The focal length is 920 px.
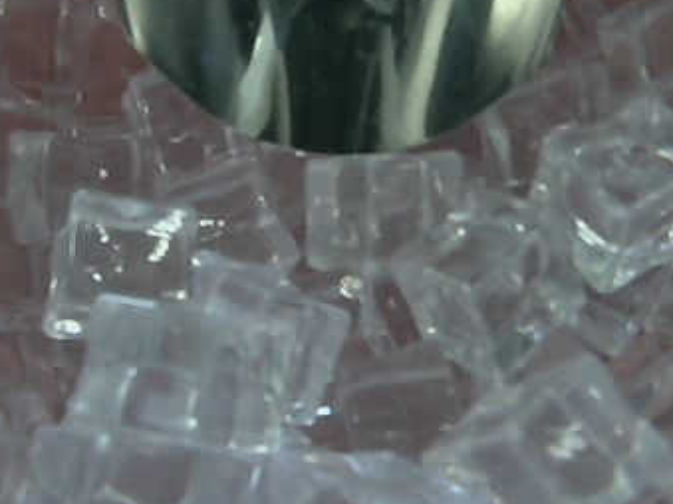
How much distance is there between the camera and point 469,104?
115 millimetres

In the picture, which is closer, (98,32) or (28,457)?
(28,457)

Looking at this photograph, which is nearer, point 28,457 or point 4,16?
point 28,457

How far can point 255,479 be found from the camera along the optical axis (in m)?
0.14

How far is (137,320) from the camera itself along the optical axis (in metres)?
0.15

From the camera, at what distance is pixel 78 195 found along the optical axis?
0.599 feet

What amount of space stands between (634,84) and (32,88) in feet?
0.41

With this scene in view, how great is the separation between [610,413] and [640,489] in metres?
0.01

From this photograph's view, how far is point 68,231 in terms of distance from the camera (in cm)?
18.1

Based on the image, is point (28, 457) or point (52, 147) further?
point (52, 147)

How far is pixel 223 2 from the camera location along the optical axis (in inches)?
4.13

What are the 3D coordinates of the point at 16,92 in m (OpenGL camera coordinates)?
(-0.071, 0.035, -0.199)

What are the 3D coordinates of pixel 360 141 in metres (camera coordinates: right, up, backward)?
(0.003, 0.014, -0.115)

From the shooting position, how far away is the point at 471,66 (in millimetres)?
111

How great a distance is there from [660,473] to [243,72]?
0.271 ft

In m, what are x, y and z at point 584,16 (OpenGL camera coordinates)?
(0.052, 0.049, -0.197)

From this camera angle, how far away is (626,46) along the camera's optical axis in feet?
0.61

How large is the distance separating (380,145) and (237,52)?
0.070 ft

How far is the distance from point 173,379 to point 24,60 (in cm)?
9.2

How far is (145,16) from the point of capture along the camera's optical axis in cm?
11.3
